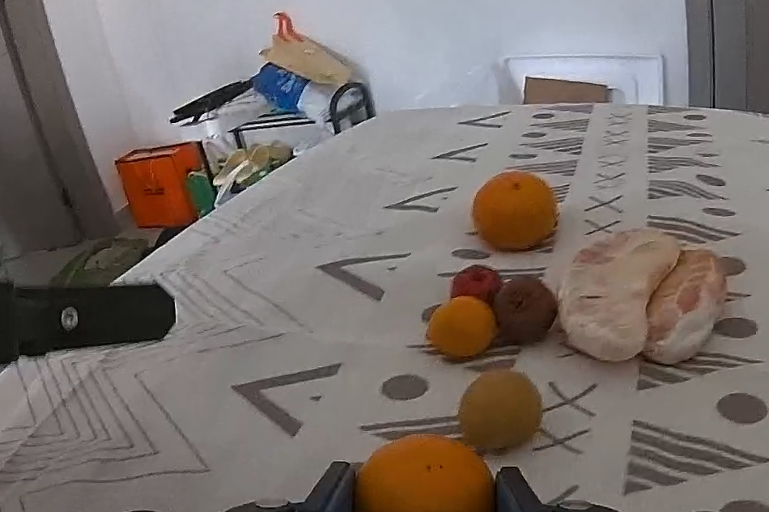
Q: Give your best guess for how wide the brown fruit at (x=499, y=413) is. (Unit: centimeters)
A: Probably around 2.7 cm.
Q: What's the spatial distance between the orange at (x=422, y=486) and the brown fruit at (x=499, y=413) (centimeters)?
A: I get 7.0 cm.
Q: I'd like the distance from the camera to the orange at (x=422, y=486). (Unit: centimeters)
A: I'd estimate 12.3 cm.
